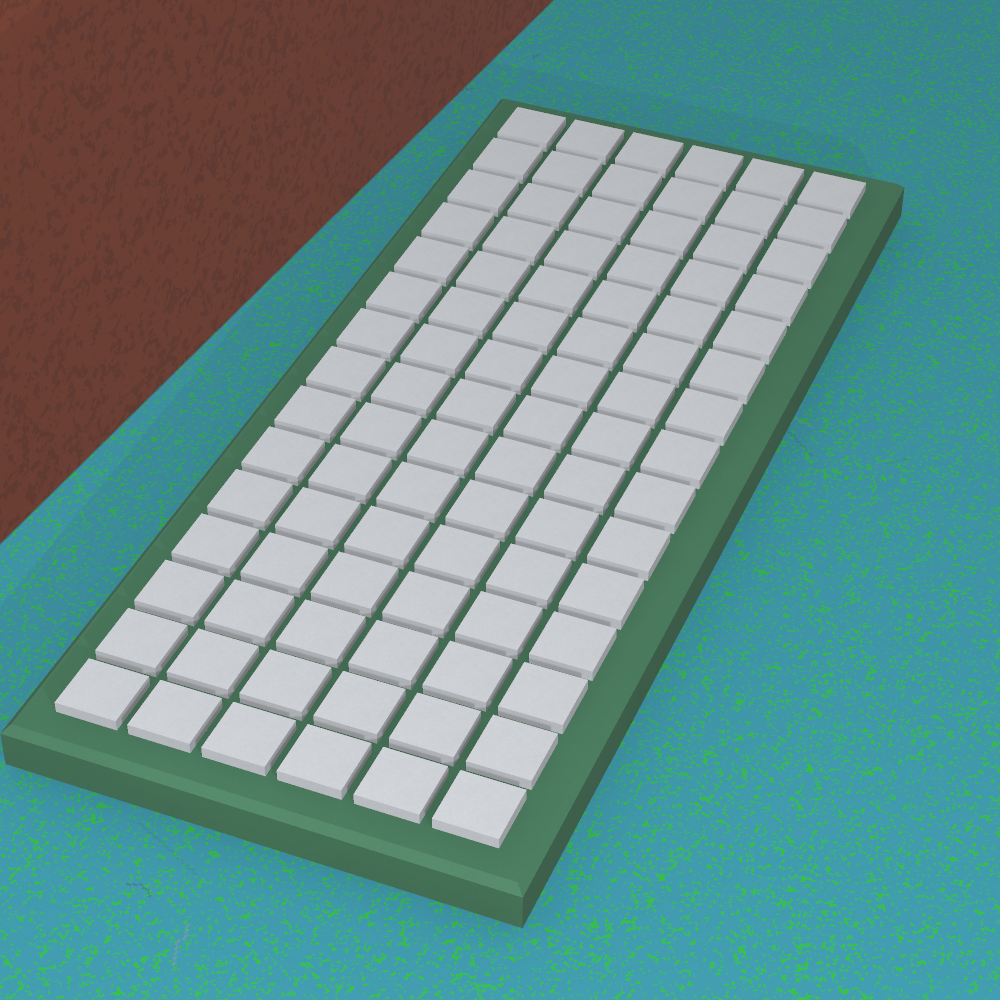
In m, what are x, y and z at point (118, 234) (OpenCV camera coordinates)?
(-0.178, -0.124, 1.218)

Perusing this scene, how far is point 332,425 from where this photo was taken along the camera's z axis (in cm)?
67.9

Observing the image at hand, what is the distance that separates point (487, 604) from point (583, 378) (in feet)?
0.305

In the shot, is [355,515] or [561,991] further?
[355,515]

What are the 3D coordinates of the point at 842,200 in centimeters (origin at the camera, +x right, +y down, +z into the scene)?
(10.0, -8.7, 76.0)

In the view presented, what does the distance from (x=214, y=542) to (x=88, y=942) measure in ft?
0.382

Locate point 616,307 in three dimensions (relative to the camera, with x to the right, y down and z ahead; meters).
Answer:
(0.032, -0.053, 0.720)

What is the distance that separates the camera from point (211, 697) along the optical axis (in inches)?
23.69

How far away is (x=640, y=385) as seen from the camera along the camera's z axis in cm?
69.2

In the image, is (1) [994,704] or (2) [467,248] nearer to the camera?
(1) [994,704]

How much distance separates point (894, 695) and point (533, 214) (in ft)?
0.661

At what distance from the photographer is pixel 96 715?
0.597 m

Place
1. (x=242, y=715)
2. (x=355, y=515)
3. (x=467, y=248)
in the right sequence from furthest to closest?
(x=467, y=248) > (x=355, y=515) > (x=242, y=715)

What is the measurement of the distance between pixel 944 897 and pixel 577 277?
0.748 feet

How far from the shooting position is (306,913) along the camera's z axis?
574mm

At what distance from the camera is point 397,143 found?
1458mm

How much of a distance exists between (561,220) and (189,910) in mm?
262

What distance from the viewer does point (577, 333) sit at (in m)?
0.710

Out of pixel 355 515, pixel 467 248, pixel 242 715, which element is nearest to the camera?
pixel 242 715

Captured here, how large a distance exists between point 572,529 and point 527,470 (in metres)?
0.026

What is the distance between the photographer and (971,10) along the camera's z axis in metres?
0.879

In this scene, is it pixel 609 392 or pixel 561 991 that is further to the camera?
pixel 609 392

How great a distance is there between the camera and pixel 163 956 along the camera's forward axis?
0.565m
